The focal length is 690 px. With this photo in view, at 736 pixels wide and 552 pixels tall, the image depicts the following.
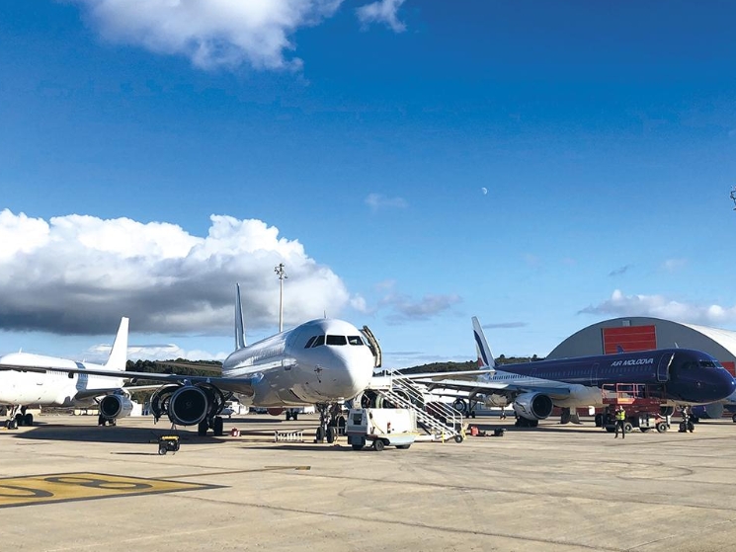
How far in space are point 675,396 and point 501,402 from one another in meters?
11.6

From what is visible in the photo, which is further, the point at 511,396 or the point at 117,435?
the point at 511,396

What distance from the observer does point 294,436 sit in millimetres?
28940

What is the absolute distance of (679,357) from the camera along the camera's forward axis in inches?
1473

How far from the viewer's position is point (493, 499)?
11688 mm

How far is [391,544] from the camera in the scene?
26.3ft

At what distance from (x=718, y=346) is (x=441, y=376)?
189 feet

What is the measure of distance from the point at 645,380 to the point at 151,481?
102ft

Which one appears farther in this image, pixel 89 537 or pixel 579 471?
pixel 579 471

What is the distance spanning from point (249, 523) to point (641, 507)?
6063 mm

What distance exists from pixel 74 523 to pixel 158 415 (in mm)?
21140

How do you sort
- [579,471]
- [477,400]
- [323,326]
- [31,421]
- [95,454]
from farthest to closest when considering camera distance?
1. [477,400]
2. [31,421]
3. [323,326]
4. [95,454]
5. [579,471]

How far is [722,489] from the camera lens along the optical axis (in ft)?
42.4

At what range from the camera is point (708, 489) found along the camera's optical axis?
42.4ft

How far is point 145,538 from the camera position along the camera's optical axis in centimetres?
838

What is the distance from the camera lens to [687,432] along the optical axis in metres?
35.9

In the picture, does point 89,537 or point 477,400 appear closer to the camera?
point 89,537

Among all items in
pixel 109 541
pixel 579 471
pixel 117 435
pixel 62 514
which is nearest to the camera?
pixel 109 541

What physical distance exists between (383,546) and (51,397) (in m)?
36.3

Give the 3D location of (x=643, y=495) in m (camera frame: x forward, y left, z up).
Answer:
(12.10, -4.85, -3.87)

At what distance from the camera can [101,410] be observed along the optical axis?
41853 millimetres

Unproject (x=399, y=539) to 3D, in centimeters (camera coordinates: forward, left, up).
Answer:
(832, -38, -319)

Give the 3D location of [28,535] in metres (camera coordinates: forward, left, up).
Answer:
(8.60, 4.23, -3.24)
